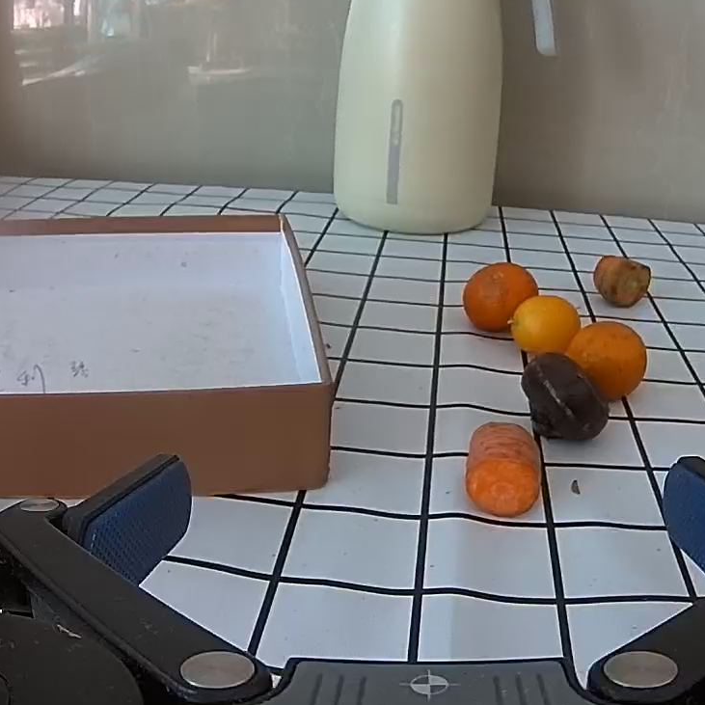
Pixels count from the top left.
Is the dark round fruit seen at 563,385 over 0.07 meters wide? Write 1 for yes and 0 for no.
0
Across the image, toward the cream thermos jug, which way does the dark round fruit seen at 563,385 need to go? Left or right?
Left
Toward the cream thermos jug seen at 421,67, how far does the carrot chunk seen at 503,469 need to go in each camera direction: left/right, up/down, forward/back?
Left by 0.033 meters; up by 0.229 meters; forward by 0.264 meters
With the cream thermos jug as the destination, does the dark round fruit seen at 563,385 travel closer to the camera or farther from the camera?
Farther
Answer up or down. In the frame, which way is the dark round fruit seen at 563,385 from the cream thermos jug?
Down
